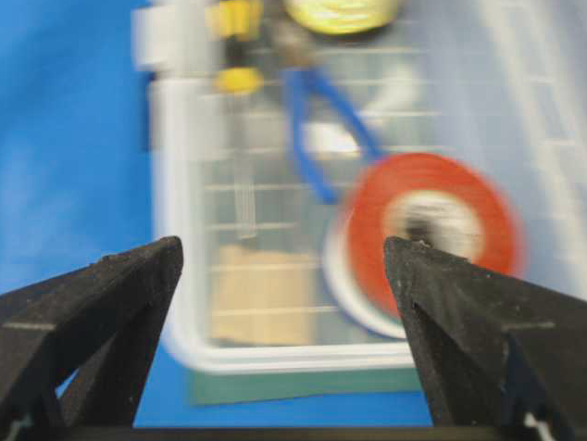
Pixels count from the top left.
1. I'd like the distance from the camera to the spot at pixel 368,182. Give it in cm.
26.7 cm.
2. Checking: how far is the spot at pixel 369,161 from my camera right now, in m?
0.362 m.
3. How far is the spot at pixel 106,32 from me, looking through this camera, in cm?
39.2 cm.
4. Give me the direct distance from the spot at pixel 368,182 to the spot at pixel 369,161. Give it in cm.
9.8 cm.
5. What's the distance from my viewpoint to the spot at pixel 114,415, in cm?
12.1 cm.
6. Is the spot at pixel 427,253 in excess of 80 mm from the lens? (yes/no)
Yes.
